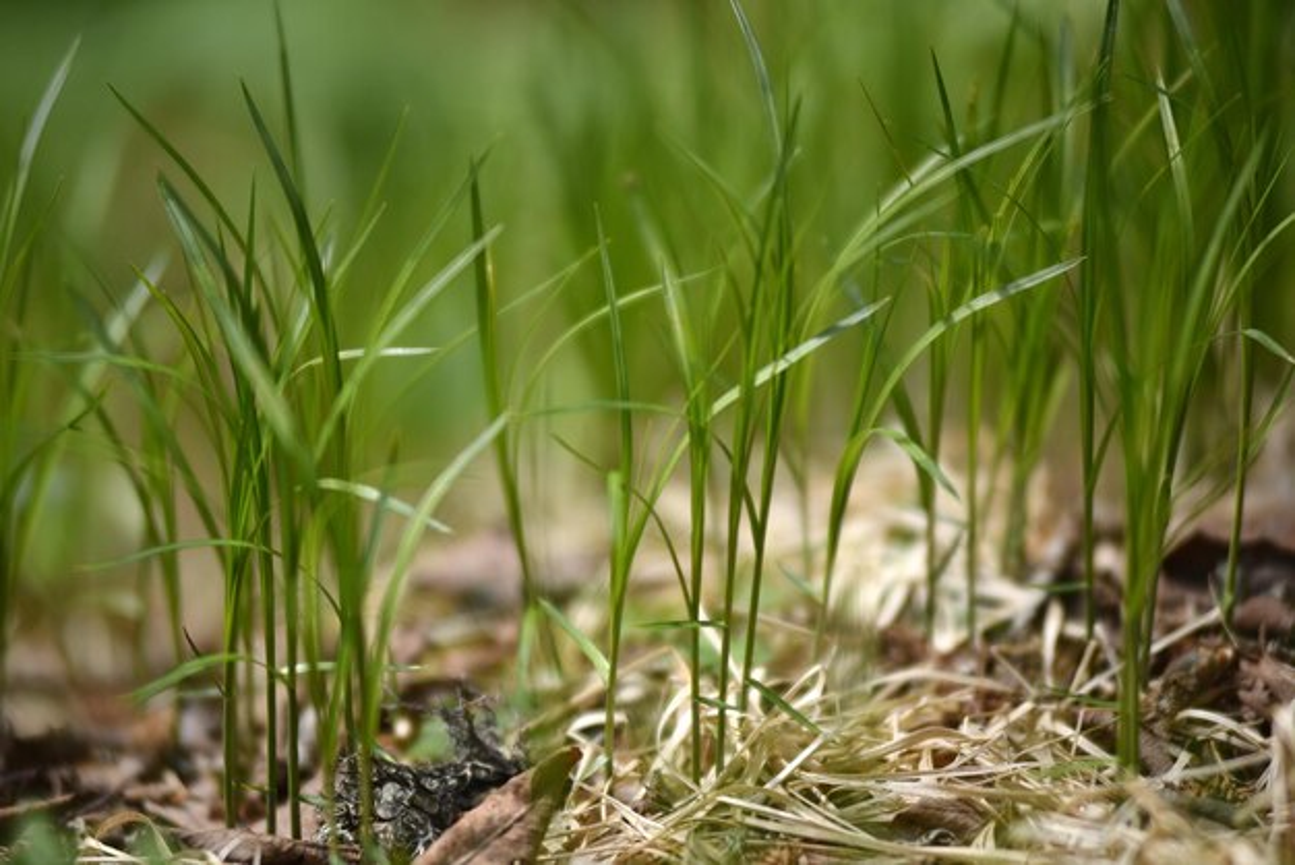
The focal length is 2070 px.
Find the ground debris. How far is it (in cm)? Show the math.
Pixel: (423, 787)
Opposite edges: (319, 839), (503, 748)
Apparent size = √((503 − 319)² + (839 − 748)²) = 205 px
Physical size ≈ 4.0 cm
Depth = focal length × physical size ÷ apparent size = 2070 × 4.0 ÷ 205 = 40.4 cm
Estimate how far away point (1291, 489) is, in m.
0.508
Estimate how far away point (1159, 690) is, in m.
0.418
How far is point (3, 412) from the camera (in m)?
0.429
